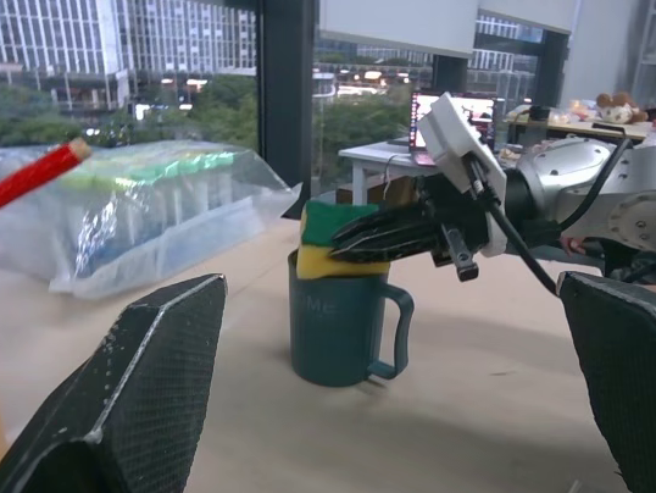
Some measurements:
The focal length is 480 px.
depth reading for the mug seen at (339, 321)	34.3 cm
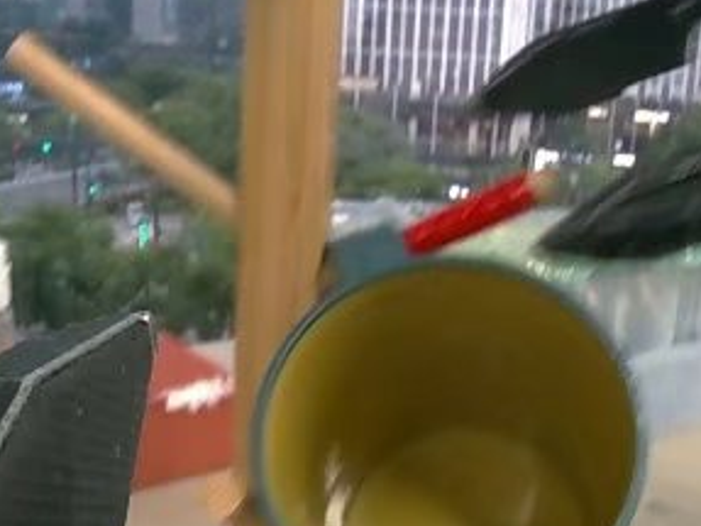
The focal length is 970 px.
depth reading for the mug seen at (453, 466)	23.9 cm
